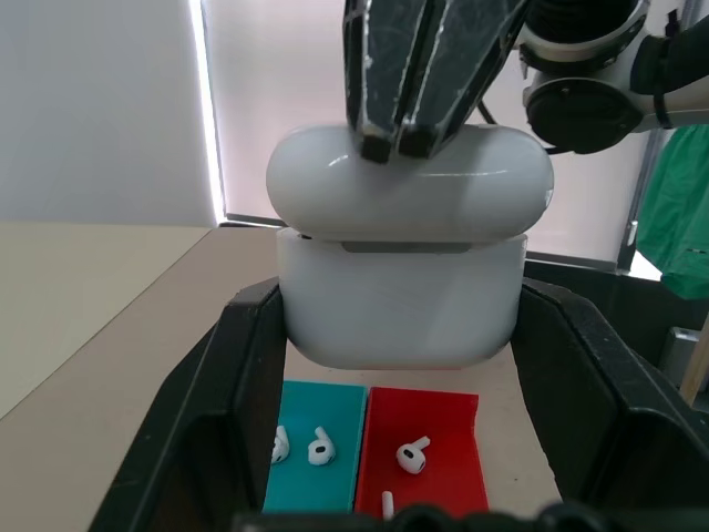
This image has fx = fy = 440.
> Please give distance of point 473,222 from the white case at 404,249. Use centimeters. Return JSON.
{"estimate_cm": 1.4}
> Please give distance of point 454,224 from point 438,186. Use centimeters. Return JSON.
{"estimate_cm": 0.7}
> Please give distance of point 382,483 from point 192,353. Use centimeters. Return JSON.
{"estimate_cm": 22.9}
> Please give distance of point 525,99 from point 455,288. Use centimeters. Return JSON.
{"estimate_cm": 27.1}
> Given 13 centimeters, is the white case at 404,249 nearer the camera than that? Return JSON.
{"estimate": true}
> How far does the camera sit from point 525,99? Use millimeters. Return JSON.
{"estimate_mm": 306}
